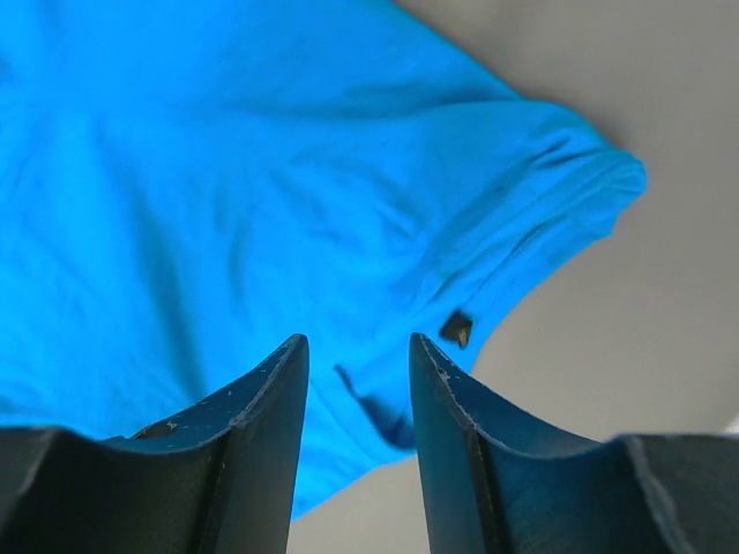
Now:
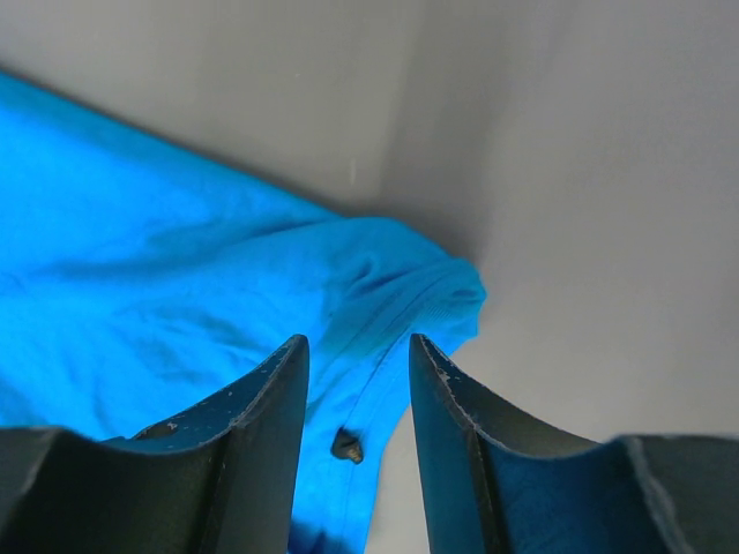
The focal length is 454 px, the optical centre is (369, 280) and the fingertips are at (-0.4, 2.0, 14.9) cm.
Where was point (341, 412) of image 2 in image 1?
[462, 295]
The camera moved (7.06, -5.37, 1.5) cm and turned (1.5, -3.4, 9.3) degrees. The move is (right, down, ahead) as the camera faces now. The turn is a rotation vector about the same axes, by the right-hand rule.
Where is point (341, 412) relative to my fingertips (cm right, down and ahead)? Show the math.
Same point in image 1: (462, 295)
Lens distortion: small
Without the rotation = (462, 295) rotated by (-1.5, 3.4, -9.3) degrees = (493, 289)
Shift in x = 493 − 341 = 152 px
Pixels from centre = 493 − 369 = 124 px
Depth = (focal length × move right − pixels from centre × move ahead) ÷ shift = (454 × 7.06 − 124 × 1.5) ÷ 152 = (3205.24 − 186) ÷ 152 = 3019.24 ÷ 152 = 19.9 cm
Right of the camera = (x − centre x) × depth ÷ focal length = (341 − 369) × 19.9 ÷ 454 = -1.2 cm
Down from the camera = (y − centre y) × depth ÷ focal length = (412 − 280) × 19.9 ÷ 454 = 5.8 cm
Offset = (right, down, depth) − fingertips = (-1.2, 5.8, 19.9) − (-0.4, 2.0, 14.9) = (-0.8, 3.8, 5.0) cm
Between the fingers? no
